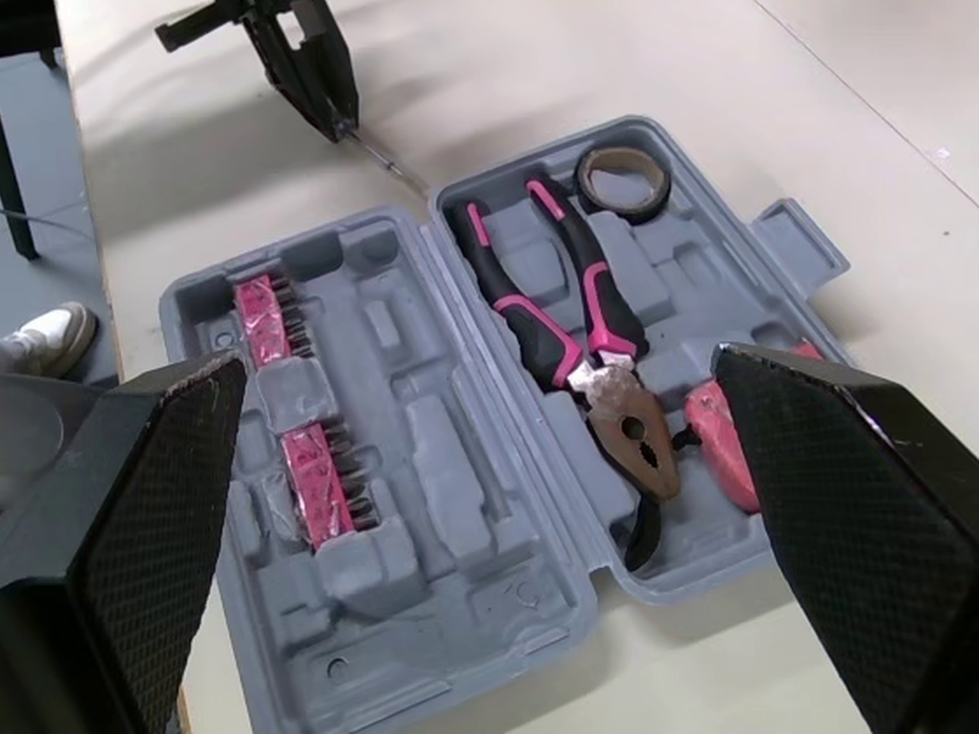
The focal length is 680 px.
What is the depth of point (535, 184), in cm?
31.3
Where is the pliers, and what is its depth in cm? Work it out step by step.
Pixel: (622, 410)
Endpoints: (528, 370), (635, 314)
Size in the image = √((635 − 528)² + (370 − 314)²) = 121 px
Physical size ≈ 4.8 cm
Distance = focal length × physical size / size in the image = 680 × 4.8 / 121 = 27.0 cm
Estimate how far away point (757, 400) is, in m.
0.092
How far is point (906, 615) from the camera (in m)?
0.064
